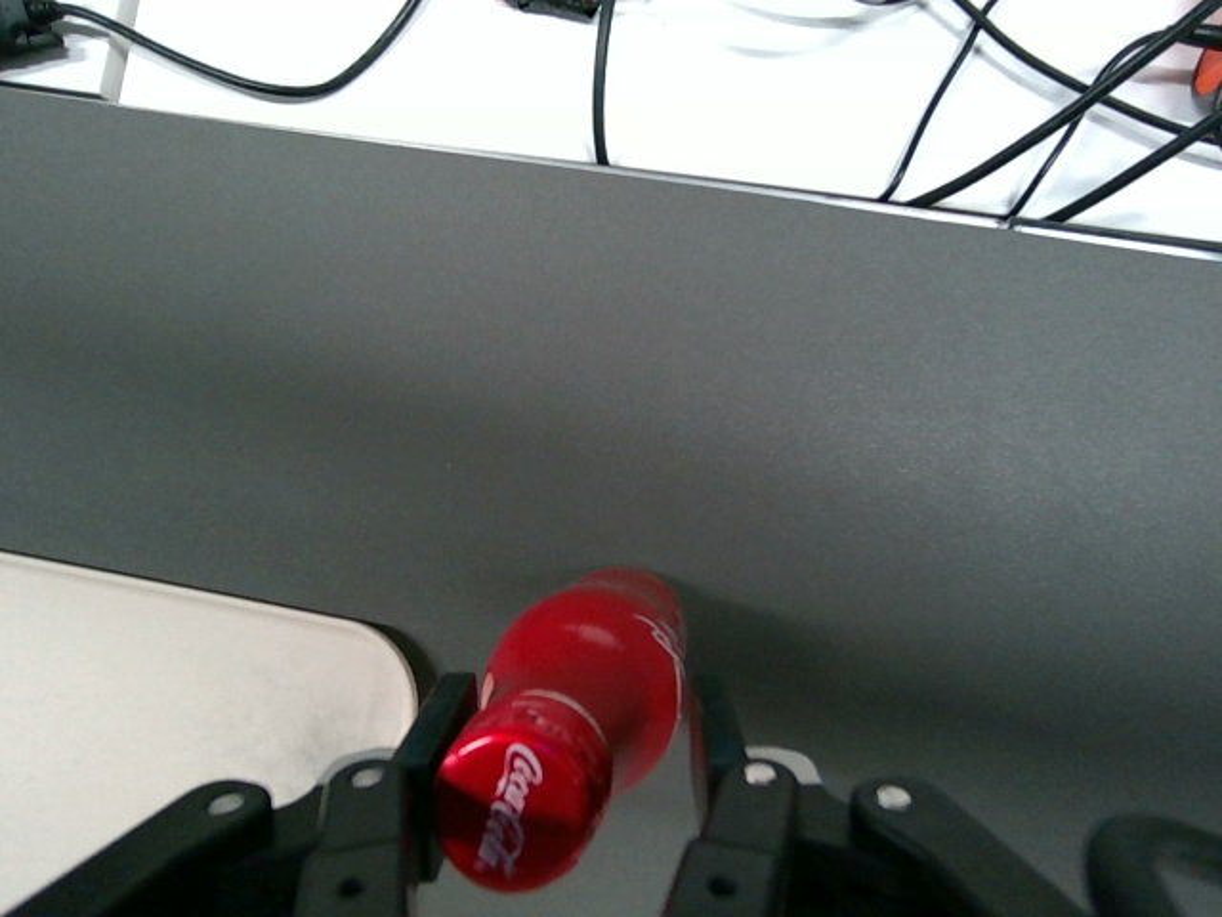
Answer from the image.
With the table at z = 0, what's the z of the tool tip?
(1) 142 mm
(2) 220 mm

(1) 142 mm

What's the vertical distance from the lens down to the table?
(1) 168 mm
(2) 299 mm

(2) 299 mm

